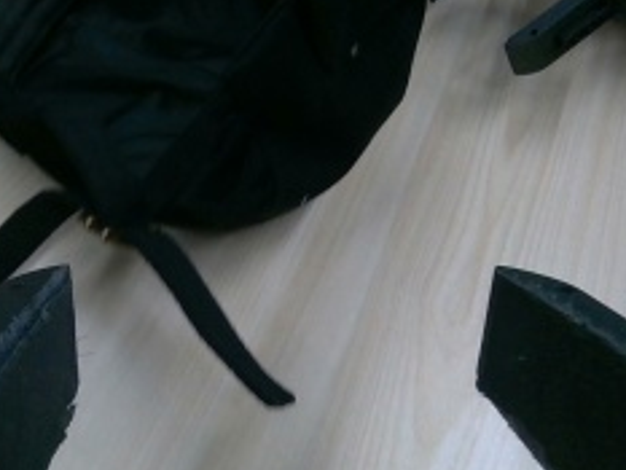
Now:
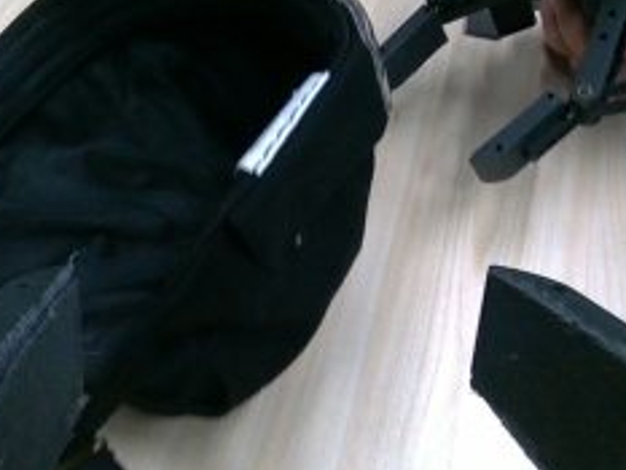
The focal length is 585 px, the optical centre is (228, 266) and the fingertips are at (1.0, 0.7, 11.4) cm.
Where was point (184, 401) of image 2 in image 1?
[234, 204]
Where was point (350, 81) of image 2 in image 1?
out of view
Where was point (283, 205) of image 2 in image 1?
out of view
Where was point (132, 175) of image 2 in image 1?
[189, 50]
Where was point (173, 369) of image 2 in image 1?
[233, 152]
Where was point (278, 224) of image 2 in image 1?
[339, 15]
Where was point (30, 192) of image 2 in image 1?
[95, 54]
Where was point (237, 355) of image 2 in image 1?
[289, 159]
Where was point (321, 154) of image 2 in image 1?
out of view
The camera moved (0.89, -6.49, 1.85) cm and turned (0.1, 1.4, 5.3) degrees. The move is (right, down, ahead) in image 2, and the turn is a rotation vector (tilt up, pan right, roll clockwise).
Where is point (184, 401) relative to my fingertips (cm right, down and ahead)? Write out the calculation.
Match in image 1: (234, 204)
Lens distortion: small
Corrected for the turn = (234, 204) rotated by (-0.1, -1.4, -5.3) degrees = (214, 205)
Parallax in y = 205 − 401 = -196 px
Pixels from centre = 205 − 266 = -61 px
Depth = (focal length × move down − pixels from centre × move ahead) / parallax = (585 × (-6.49) − (-61) × 1.85) / (-196) = (-3796.65 − (-112.85)) / (-196) = -3683.8 / (-196) = 18.8 cm
Right of the camera = (x − centre x) × depth / focal length = (184 − 228) × 18.8 / 585 = -1.4 cm
Down from the camera = (y − centre y) × depth / focal length = (401 − 266) × 18.8 / 585 = 4.3 cm
From the fingertips = (right, down, depth) − fingertips = (-1.4, 4.3, 18.8) − (1.0, 0.7, 11.4) = (-2.4, 3.6, 7.4) cm
Would closing now pinch that exact spot? no
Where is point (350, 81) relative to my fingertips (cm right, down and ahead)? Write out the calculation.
Match in image 1: out of view, so can't triangulate
Depth by eye ≈ 16.2 cm
Right of the camera = (x − centre x) × depth / focal length = (350 − 228) × 16.2 / 585 = 3.4 cm
Down from the camera = (y − centre y) × depth / focal length = (81 − 266) × 16.2 / 585 = -5.1 cm
From the fingertips = (right, down, depth) − fingertips = (3.4, -5.1, 16.2) − (1.0, 0.7, 11.4) = (2.4, -5.8, 4.8) cm
Would closing now pinch that exact spot? no
